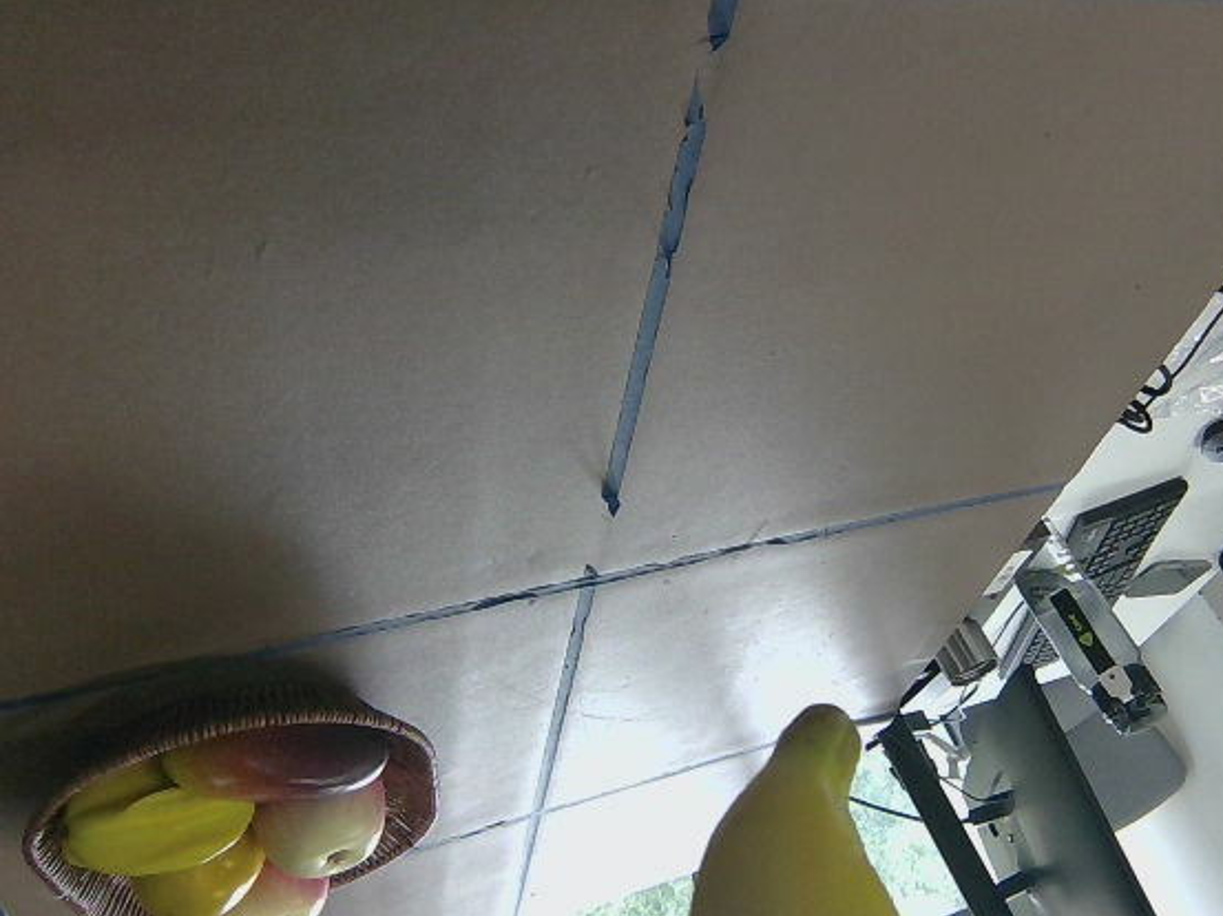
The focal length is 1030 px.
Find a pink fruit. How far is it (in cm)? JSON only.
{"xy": [288, 762], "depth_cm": 57.4}
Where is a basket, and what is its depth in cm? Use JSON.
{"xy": [96, 894], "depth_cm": 64.8}
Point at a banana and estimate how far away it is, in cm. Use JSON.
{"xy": [792, 910], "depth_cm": 14.8}
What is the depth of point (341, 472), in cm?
48.8
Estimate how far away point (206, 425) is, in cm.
43.4
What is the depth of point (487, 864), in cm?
101.7
